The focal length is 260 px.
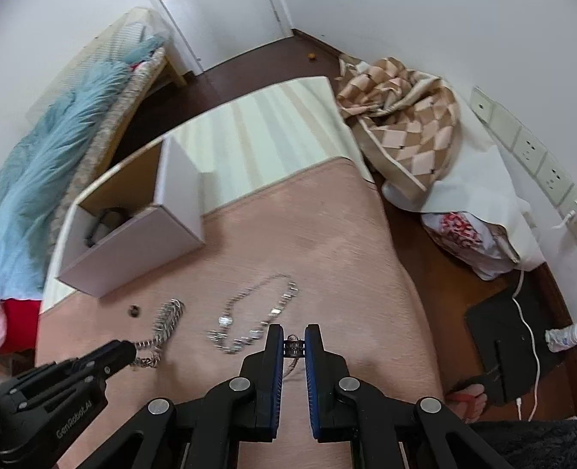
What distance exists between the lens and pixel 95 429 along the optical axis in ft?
0.58

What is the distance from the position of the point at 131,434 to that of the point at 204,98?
1917mm

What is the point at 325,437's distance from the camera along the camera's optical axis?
0.06m

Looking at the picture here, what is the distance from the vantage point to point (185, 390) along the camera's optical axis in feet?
0.59

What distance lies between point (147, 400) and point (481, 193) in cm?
63.9

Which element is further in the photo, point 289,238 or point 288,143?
point 288,143

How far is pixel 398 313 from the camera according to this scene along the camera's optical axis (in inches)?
6.63

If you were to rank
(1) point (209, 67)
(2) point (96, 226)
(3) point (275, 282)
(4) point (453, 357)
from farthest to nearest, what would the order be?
(1) point (209, 67), (4) point (453, 357), (2) point (96, 226), (3) point (275, 282)

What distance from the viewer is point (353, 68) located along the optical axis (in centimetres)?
78.9

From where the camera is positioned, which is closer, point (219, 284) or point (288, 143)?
point (219, 284)

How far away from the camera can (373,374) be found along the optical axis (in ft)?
0.50

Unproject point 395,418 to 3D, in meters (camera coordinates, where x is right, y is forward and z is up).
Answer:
(0.029, 0.055, -0.049)

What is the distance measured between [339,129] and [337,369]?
0.29m

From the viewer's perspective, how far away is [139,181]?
0.971 feet

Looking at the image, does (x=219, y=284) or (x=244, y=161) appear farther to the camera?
(x=244, y=161)

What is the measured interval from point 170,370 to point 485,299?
0.66 meters

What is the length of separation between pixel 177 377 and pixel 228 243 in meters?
0.13

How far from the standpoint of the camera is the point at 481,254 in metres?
0.46

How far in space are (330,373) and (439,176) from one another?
613 millimetres

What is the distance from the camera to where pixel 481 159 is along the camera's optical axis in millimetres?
506

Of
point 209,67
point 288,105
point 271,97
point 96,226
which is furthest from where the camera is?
point 209,67

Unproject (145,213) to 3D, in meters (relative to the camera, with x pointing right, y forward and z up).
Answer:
(-0.118, 0.197, 0.020)

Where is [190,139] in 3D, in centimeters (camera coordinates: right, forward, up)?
(-15.4, 38.2, 15.4)
